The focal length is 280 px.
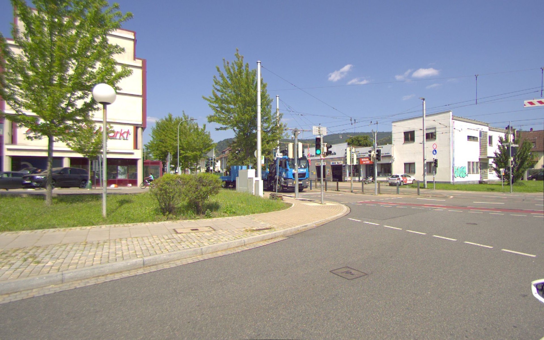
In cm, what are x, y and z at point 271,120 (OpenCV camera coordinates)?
(-25, -424, 2384)

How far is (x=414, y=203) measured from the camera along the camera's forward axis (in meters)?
13.7

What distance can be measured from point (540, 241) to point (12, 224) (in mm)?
12007

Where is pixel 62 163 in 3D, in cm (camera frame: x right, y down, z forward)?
(-2371, -90, 3120)

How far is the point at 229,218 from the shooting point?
8048 millimetres

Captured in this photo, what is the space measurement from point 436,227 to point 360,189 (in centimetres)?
1570

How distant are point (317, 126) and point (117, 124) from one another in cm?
2946

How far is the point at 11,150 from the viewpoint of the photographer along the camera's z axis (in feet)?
95.3

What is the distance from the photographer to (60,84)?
773 cm

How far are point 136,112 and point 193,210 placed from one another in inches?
1226

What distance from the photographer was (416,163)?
37899 millimetres

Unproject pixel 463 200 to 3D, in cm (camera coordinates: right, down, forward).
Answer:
(1080, 154, 1595)

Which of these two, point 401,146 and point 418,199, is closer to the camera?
point 418,199

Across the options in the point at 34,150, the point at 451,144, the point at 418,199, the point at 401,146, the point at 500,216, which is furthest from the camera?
the point at 401,146

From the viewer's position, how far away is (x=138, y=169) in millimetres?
35085

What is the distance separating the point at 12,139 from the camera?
29049 millimetres

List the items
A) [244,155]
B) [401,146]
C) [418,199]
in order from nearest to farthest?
[418,199] < [244,155] < [401,146]

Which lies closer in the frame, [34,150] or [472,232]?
[472,232]

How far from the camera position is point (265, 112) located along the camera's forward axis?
79.4ft

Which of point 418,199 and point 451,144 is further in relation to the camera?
point 451,144

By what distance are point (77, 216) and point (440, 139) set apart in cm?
3862

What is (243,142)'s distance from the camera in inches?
938

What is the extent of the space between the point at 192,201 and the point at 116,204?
256 centimetres
